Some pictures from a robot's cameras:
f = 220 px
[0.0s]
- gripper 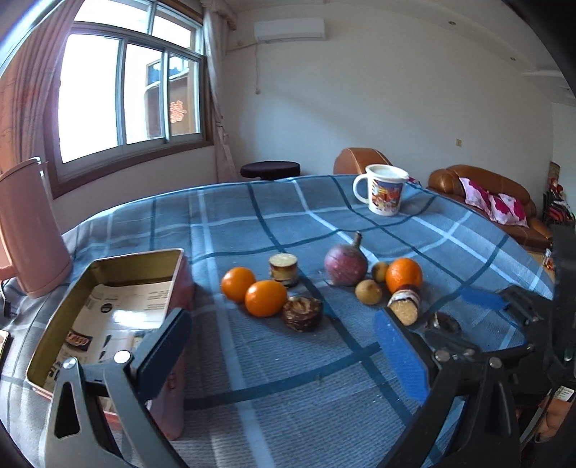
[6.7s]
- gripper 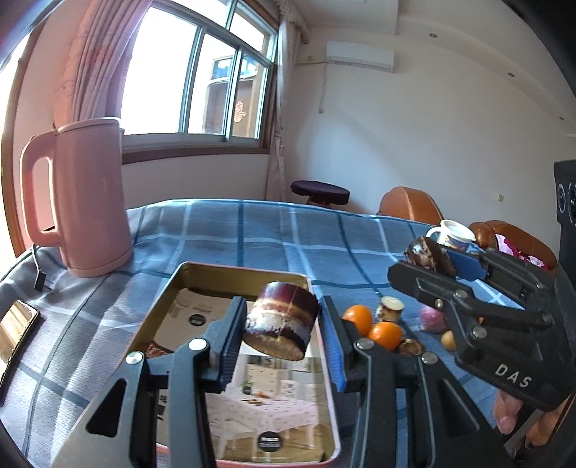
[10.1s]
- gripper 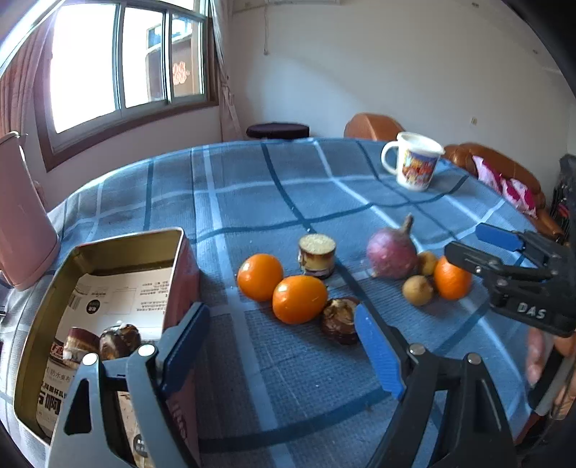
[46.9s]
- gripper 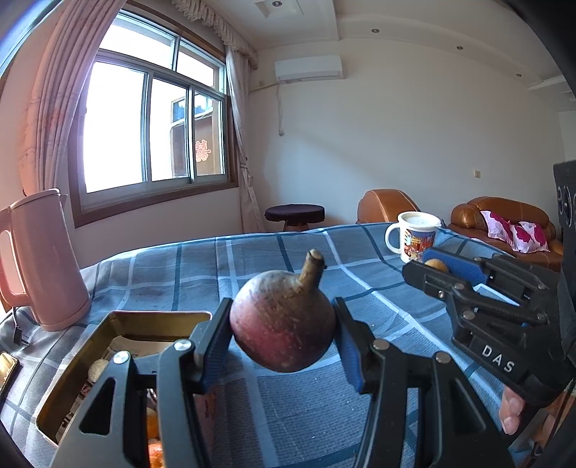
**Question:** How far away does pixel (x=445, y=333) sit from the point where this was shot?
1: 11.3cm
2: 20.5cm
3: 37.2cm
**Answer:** 2: 20.5cm

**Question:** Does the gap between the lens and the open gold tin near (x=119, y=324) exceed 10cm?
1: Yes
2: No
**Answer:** 1: Yes

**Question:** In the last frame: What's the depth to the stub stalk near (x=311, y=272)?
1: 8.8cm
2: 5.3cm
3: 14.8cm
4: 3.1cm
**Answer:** 1: 8.8cm

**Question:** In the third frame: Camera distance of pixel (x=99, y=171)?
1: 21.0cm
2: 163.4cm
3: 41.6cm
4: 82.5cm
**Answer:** 4: 82.5cm

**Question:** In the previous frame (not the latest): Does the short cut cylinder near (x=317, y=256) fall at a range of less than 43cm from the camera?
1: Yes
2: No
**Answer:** 1: Yes

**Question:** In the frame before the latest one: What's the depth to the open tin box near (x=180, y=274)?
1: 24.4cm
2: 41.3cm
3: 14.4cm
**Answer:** 3: 14.4cm

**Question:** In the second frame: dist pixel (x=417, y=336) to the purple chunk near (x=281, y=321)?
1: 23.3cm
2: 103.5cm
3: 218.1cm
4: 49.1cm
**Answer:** 1: 23.3cm

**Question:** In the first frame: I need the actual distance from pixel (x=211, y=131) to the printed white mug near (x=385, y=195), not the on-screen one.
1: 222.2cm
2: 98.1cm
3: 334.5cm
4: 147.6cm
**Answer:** 1: 222.2cm

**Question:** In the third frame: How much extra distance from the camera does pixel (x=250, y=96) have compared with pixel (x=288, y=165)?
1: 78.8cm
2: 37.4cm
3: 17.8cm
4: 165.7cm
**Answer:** 4: 165.7cm

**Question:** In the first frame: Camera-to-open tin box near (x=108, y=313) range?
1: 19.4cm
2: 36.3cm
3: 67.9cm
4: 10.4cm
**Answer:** 1: 19.4cm

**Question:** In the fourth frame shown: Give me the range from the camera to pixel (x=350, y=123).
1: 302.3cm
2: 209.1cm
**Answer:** 2: 209.1cm

